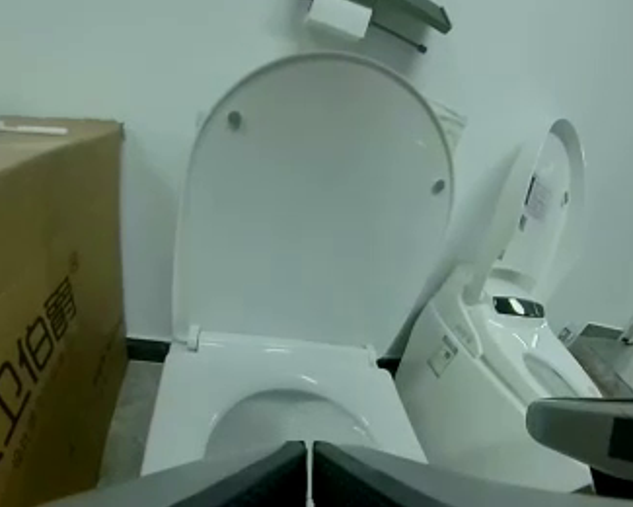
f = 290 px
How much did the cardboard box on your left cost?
I can't tell the box's price from the photo.
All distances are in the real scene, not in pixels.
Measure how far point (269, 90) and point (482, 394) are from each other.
I'd say 0.706 metres.
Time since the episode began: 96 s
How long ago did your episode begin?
96 seconds ago
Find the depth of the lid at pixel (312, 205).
It's roughly 0.364 metres from the lens.
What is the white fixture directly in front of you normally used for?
Going to the bathroom
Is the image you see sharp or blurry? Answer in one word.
Blurry
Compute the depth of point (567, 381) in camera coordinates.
0.600 metres or so.
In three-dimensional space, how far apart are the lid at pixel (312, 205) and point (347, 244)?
Straight line: 0.072 metres.
